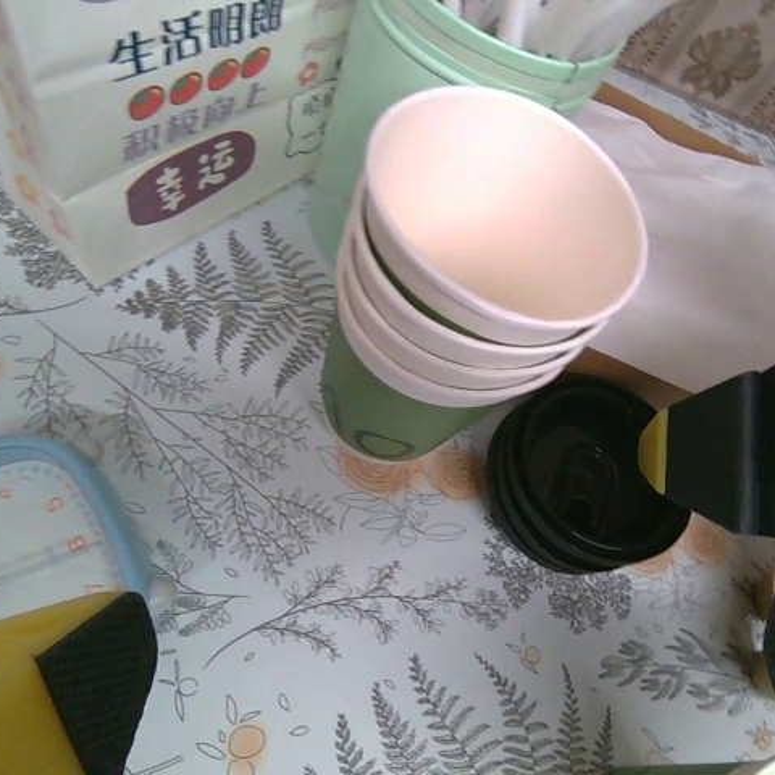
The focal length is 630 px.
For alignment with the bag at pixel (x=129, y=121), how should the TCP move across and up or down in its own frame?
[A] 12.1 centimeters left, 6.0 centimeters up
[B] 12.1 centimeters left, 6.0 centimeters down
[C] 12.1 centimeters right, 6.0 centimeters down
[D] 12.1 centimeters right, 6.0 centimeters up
A
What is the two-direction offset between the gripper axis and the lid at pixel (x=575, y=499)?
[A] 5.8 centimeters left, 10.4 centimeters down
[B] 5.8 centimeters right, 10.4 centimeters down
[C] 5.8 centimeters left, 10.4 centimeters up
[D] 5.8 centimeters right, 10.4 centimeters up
B
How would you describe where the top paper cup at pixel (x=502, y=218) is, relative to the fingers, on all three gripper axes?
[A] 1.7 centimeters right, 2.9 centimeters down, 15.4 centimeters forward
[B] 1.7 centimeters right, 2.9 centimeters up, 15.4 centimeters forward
B
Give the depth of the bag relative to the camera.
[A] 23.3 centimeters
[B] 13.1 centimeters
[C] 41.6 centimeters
A
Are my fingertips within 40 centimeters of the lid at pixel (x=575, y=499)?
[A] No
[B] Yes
B
